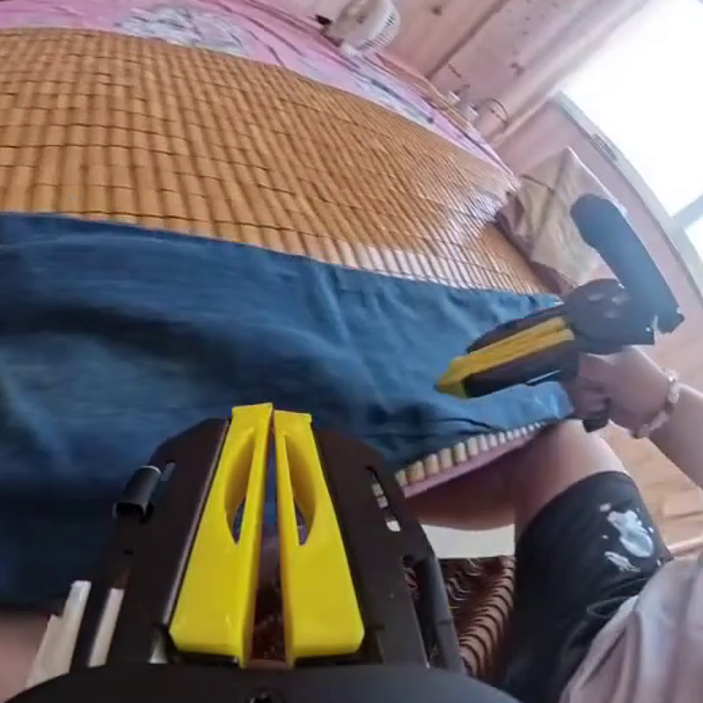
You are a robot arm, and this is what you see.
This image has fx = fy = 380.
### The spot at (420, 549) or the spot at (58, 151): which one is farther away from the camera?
spot at (58, 151)

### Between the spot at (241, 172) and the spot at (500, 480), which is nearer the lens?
spot at (241, 172)

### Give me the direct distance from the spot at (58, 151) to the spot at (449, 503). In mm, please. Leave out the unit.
712

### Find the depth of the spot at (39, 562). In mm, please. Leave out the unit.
126

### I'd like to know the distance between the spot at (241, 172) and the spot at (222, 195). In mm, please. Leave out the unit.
59

